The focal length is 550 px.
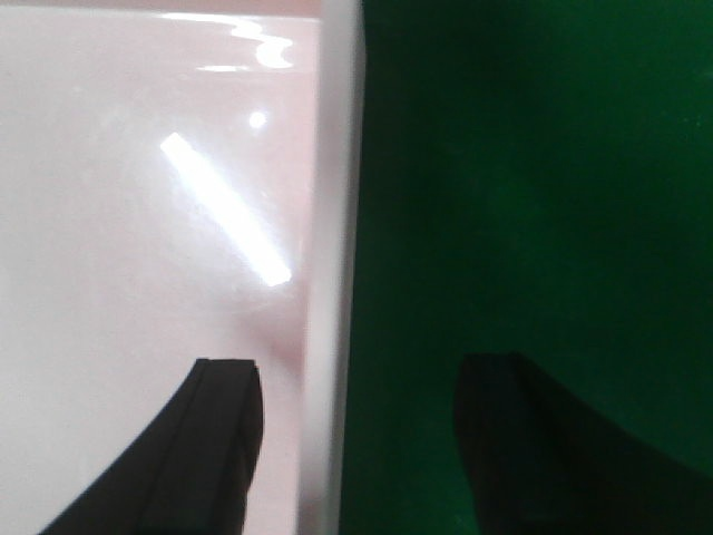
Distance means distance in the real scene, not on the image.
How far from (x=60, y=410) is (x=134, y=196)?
80 millimetres

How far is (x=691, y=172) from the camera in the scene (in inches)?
6.73

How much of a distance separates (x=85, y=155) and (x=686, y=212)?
0.192m

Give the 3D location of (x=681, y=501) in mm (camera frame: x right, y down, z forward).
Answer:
(39, 30, 65)

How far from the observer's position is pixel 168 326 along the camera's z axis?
18.4 cm

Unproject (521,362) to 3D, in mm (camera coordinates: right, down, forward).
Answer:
(32, 21, 104)

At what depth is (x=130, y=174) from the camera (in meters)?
0.180

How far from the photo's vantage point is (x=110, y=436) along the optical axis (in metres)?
0.191

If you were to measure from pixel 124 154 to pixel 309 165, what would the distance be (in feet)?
0.199

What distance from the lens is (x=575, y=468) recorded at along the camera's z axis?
75 millimetres

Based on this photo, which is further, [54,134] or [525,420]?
[54,134]

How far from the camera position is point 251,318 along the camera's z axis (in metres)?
0.182

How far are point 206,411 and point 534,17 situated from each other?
15.0cm

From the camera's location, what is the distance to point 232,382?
0.321 feet

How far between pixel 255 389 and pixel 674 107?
15.2cm

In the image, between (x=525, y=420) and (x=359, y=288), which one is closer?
(x=525, y=420)

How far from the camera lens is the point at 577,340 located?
0.179m

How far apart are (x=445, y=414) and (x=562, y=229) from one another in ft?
0.237

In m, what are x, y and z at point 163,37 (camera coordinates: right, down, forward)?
(-0.060, -0.067, 0.174)

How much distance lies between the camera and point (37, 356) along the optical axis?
190mm
